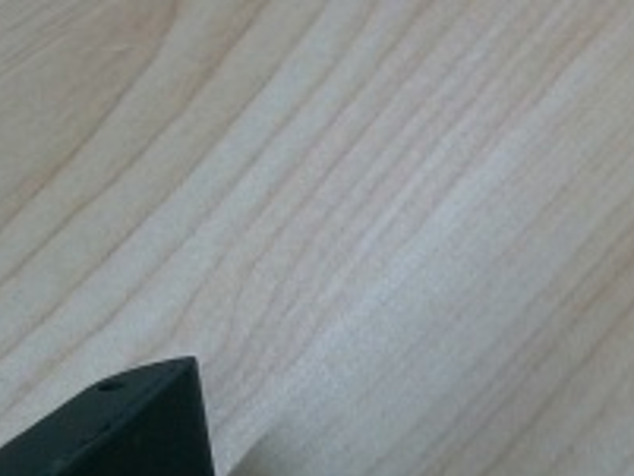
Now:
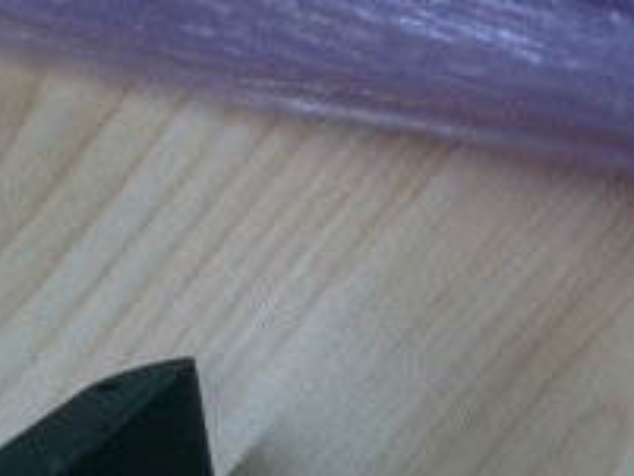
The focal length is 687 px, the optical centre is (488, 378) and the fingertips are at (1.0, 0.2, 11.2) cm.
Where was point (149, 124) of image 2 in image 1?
[287, 35]
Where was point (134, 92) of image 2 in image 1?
[270, 6]
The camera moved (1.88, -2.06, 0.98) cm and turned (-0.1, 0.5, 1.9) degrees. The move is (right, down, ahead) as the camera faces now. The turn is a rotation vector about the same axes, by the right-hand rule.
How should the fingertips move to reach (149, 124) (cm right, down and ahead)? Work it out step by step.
In image 1: (287, 35)
Lens distortion: small
With the camera's turn undone = (287, 35) rotated by (0.1, -0.5, -1.9) degrees = (269, 40)
Parallax in x = 269 - 149 = 120 px
Pixels from centre = 269 - 488 = -219 px
Depth = (focal length · move right - pixels from centre · move ahead) / parallax = (687 · 1.88 - (-219) · 0.98) / 120 = (1291.56 - (-214.62)) / 120 = 1506.18 / 120 = 12.6 cm
Right of the camera = (x - centre x) · depth / focal length = (149 - 488) · 12.6 / 687 = -6.2 cm
Down from the camera = (y - centre y) · depth / focal length = (124 - 378) · 12.6 / 687 = -4.7 cm
From the fingertips = (right, down, depth) - fingertips = (-6.2, -4.7, 12.6) - (1.0, 0.2, 11.2) = (-7.2, -4.9, 1.4) cm
Between the fingers? no
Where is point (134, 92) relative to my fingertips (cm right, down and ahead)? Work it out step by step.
In image 1: (270, 6)
Lens distortion: small
With the camera's turn undone = (270, 6) rotated by (0.1, -0.5, -1.9) degrees = (251, 11)
Parallax in x = 251 - 134 = 117 px
Pixels from centre = 251 - 488 = -237 px
Depth = (focal length · move right - pixels from centre · move ahead) / parallax = (687 · 1.88 - (-237) · 0.98) / 117 = (1291.56 - (-232.26)) / 117 = 1523.82 / 117 = 13.0 cm
Right of the camera = (x - centre x) · depth / focal length = (134 - 488) · 13.0 / 687 = -6.7 cm
Down from the camera = (y - centre y) · depth / focal length = (92 - 378) · 13.0 / 687 = -5.4 cm
From the fingertips = (right, down, depth) - fingertips = (-6.7, -5.4, 13.0) - (1.0, 0.2, 11.2) = (-7.7, -5.6, 1.8) cm
Between the fingers? no
